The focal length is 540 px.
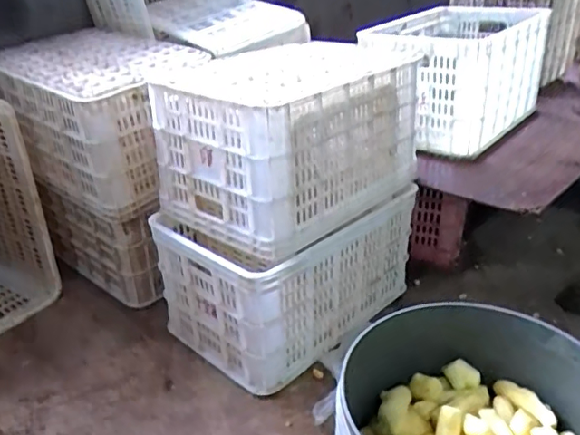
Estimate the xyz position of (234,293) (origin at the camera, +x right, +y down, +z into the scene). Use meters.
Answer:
(-0.101, 0.137, 0.974)

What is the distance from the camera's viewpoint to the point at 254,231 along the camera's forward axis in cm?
100.0

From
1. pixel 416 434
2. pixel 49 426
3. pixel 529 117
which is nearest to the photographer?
pixel 416 434

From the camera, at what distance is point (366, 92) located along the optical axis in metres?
1.05

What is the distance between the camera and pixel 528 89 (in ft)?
5.16

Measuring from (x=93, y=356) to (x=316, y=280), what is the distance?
1.772 feet

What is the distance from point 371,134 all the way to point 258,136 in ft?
1.04

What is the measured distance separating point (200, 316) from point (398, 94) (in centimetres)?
62.9

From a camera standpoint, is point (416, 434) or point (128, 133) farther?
point (128, 133)

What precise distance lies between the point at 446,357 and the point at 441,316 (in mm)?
66

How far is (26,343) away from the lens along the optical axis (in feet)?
4.17

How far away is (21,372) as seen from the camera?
1173mm

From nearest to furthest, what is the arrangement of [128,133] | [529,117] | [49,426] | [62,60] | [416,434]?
[416,434] < [49,426] < [128,133] < [62,60] < [529,117]

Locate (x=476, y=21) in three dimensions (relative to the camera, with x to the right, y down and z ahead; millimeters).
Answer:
(605, -637, 1746)

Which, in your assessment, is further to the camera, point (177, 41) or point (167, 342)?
point (177, 41)

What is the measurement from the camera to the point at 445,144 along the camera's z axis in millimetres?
1371

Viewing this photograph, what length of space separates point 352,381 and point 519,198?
0.70 meters

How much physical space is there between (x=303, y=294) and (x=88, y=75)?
0.63m

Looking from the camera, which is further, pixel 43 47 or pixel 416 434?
pixel 43 47

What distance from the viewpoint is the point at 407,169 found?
1256 millimetres

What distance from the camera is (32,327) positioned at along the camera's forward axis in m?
1.29

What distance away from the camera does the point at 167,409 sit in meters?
1.03

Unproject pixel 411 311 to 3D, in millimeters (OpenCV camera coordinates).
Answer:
(157, 121, 692)
